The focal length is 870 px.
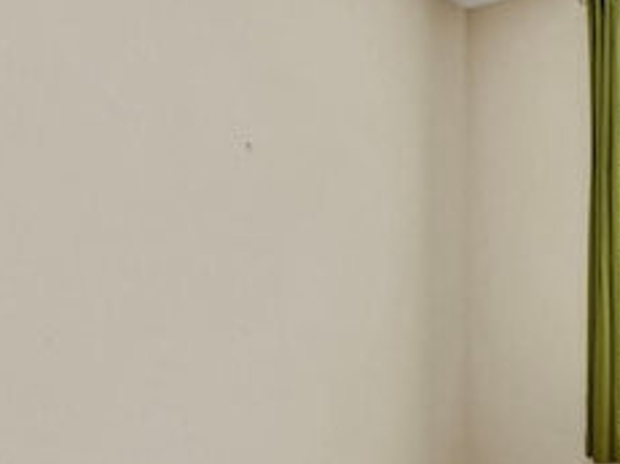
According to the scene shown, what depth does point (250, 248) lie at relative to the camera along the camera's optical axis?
4.10 metres

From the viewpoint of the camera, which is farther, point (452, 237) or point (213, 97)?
point (452, 237)

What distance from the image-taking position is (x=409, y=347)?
15.9 feet

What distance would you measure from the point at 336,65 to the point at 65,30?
1481 mm

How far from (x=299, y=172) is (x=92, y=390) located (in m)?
1.49

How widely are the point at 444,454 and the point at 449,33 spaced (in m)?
2.53

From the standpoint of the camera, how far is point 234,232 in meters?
4.04

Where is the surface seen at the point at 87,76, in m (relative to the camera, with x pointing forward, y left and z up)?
(3.60, 0.83, 0.58)

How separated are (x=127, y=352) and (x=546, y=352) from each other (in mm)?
2390

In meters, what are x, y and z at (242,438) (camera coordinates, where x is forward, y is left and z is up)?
(3.97, 0.29, -0.95)

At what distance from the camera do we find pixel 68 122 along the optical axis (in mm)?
3529

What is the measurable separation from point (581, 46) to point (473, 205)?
1.10 meters

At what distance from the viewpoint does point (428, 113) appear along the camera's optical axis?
16.8ft

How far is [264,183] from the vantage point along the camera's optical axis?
420 centimetres

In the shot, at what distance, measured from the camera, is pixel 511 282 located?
16.4 feet

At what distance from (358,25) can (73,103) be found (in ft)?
5.80

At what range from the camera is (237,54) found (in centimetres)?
414

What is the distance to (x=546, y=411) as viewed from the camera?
187 inches

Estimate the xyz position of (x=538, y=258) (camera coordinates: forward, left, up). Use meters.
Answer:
(4.87, -1.32, -0.15)
